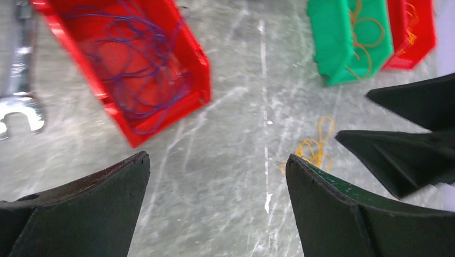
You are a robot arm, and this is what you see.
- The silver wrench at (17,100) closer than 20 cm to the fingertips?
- nope
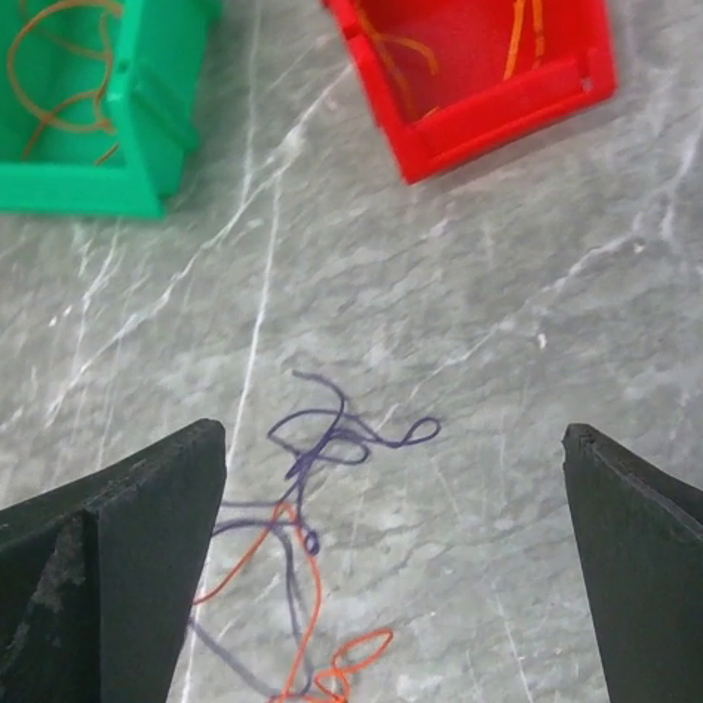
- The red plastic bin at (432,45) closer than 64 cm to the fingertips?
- yep
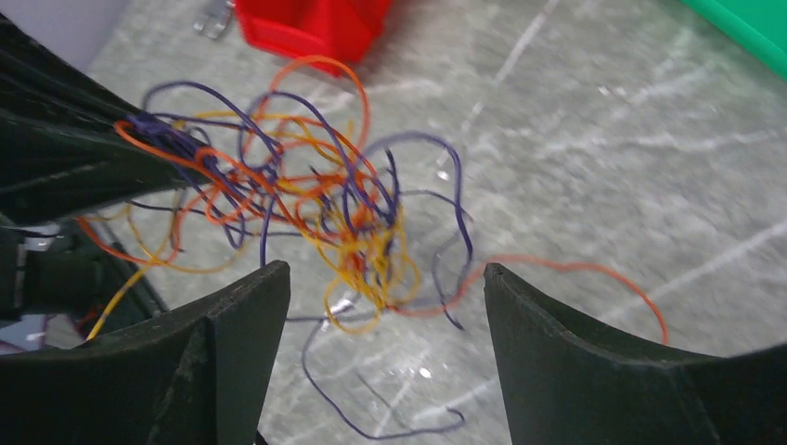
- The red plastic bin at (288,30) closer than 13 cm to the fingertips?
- nope
